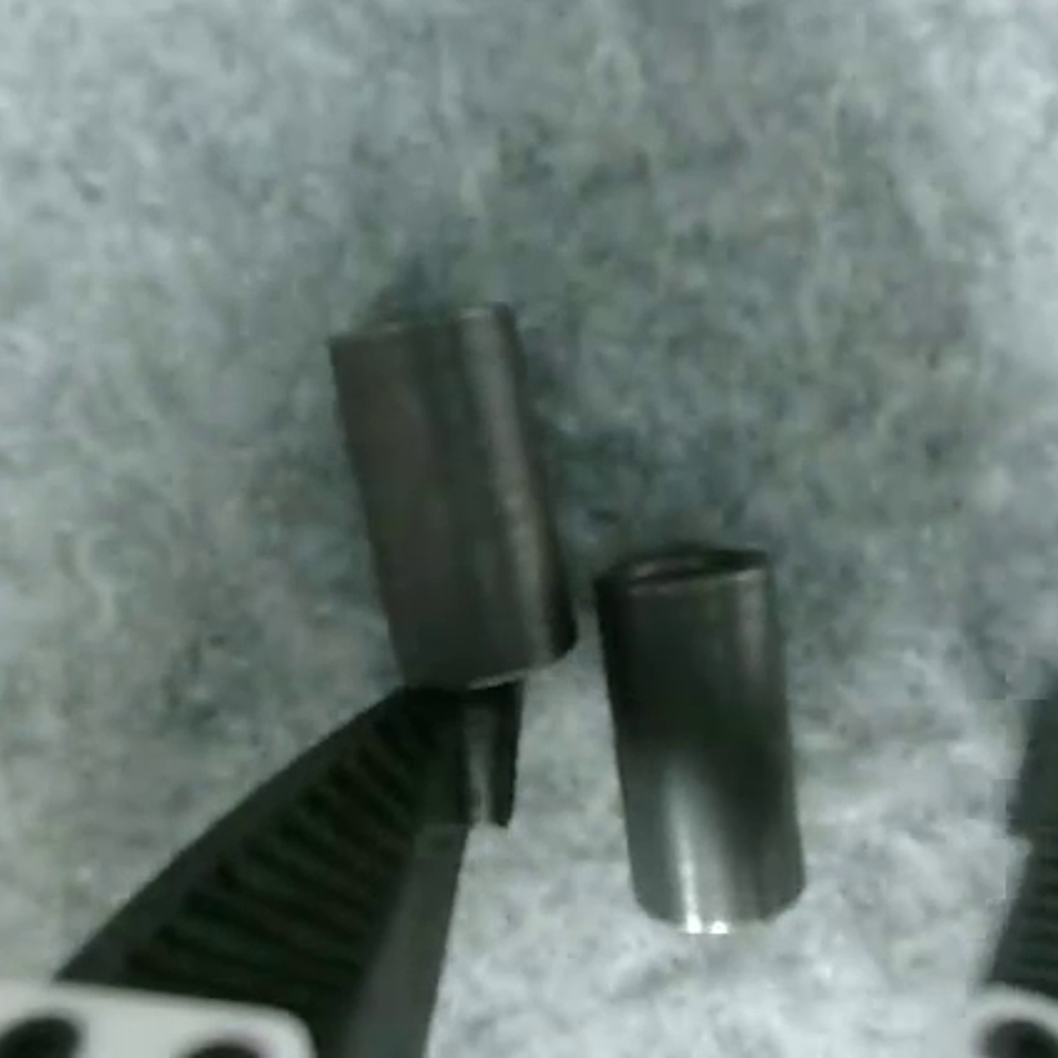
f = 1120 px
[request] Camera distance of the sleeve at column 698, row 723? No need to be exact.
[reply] The camera is 10 cm from the sleeve at column 698, row 723.
